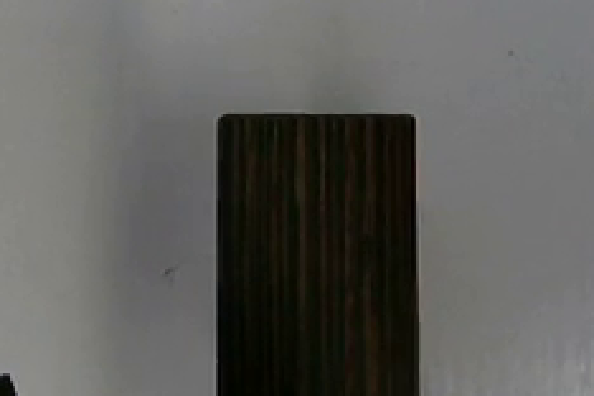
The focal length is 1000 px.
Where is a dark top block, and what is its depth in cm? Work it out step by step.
Pixel: (318, 310)
Opposite edges: (217, 314), (417, 314)
Span in the image = 417 − 217 = 200 px
Physical span ≈ 3.0 cm
Distance = focal length × physical span ÷ span in the image = 1000 × 3.0 ÷ 200 = 15.0 cm
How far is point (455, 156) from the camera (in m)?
0.235
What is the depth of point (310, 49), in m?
0.235
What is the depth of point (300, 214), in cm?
14.7
